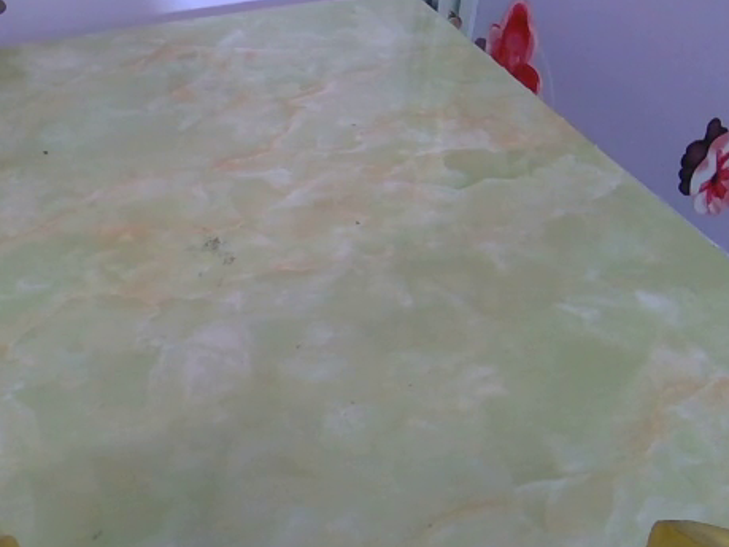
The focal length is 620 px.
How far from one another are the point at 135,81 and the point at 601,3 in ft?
0.871

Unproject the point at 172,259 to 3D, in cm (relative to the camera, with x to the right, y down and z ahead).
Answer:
(-7.4, -0.5, 23.5)

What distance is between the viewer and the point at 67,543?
15.4 cm

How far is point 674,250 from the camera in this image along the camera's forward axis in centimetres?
25.3

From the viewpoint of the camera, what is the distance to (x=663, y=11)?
33.4 centimetres

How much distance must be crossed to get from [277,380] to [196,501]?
46 millimetres

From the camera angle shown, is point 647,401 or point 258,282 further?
point 258,282

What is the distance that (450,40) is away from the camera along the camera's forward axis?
388 mm

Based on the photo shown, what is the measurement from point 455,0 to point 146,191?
0.304 meters

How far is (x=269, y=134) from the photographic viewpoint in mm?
303

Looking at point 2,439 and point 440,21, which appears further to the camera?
point 440,21

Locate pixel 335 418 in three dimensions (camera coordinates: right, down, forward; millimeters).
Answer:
(-9, 45, 187)

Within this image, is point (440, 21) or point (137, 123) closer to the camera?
point (137, 123)

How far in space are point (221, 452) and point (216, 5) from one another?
1.141ft

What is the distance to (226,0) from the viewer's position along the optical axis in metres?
0.427

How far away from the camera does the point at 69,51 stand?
360mm

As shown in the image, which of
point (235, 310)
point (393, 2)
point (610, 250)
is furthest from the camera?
point (393, 2)

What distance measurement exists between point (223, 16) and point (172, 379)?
29.0cm

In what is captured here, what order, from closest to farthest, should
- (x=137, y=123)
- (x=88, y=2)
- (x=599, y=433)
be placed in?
(x=599, y=433) → (x=137, y=123) → (x=88, y=2)

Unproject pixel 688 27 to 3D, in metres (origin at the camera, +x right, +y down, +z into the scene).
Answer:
(0.159, -0.120, 0.323)

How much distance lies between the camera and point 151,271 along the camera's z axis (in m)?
0.231

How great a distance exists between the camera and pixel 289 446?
179 millimetres

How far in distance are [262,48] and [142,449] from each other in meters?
0.268
